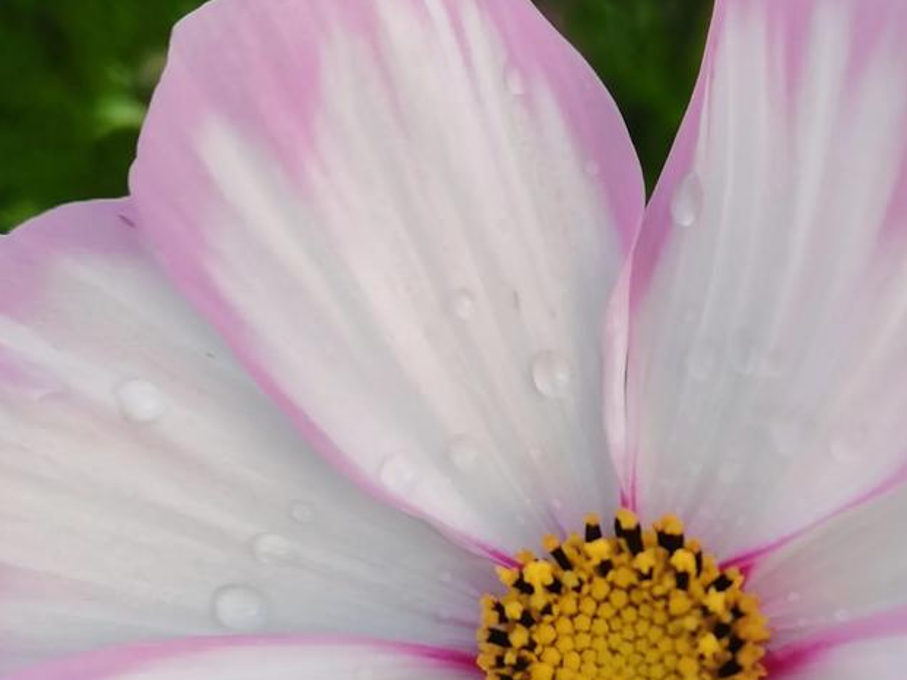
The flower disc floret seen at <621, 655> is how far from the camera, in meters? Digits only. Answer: 0.152
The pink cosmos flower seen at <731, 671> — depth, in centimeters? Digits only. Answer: 15.5
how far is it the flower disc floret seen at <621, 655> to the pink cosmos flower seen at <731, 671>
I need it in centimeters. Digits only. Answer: 0.7
